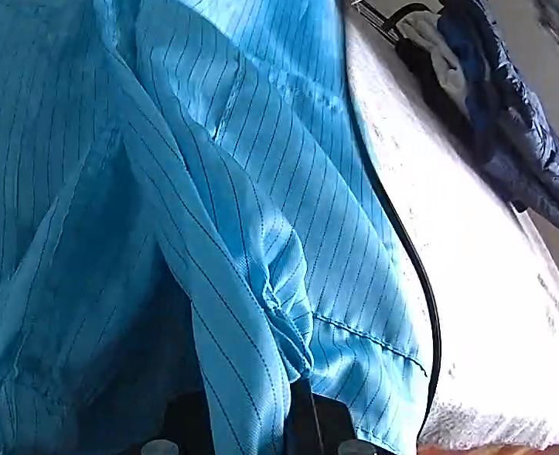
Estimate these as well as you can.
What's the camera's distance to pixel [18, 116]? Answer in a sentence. From the viewpoint of this photo, pixel [18, 116] is 0.141 m away.
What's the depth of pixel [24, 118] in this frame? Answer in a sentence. The distance between the lens and pixel [24, 118] is 0.141 m.
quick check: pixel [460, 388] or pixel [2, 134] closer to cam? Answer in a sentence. Between pixel [460, 388] and pixel [2, 134], the lens is nearest to pixel [2, 134].
